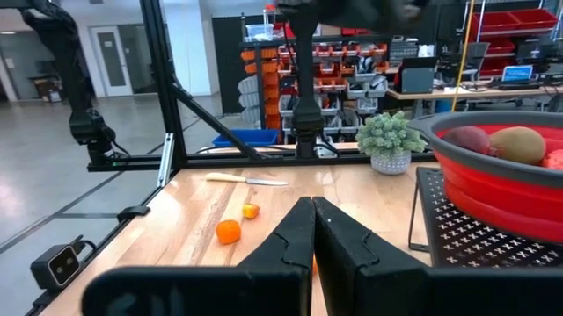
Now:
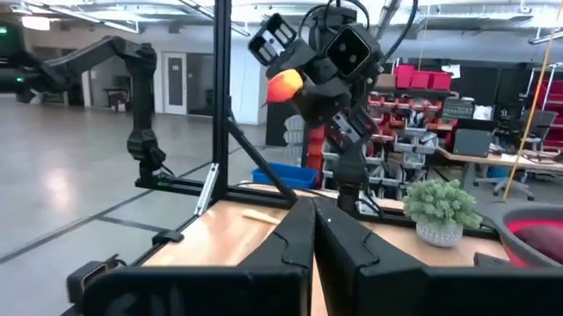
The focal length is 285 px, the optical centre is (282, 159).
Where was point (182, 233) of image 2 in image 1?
[148, 205]
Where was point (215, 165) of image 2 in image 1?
[170, 135]
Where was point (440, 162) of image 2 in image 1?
[392, 105]
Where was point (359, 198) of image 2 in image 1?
[316, 144]
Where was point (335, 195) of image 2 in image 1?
[294, 145]
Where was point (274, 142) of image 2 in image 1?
[231, 109]
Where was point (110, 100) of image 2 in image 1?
[39, 90]
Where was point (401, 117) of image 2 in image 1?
[350, 64]
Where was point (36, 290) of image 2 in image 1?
[5, 300]
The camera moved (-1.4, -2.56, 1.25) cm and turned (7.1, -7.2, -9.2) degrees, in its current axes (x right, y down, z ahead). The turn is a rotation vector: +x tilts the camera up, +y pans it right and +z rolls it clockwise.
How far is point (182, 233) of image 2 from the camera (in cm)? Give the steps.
In image 1: (148, 205)
Lens distortion: small
Without the rotation = (148, 205) rotated by (-7.1, 7.2, 9.2) degrees = (179, 220)
Parallax in y = 220 − 233 = -13 px
Pixels from centre = 220 − 159 = 61 px
Depth = (focal length × move down − pixels from centre × move ahead) ÷ parallax = (285 × (-2.56) − 61 × 1.25) ÷ (-13) = (-729.6 − 76.25) ÷ (-13) = -805.85 ÷ (-13) = 62.0 cm
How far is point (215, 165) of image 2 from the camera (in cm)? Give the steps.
In image 1: (170, 135)
Lens distortion: small
Without the rotation = (170, 135) rotated by (-7.1, 7.2, 9.2) degrees = (212, 157)
Parallax in y = 157 − 165 = -8 px, too small to triangulate
Depth by eye ≈ 78.9 cm
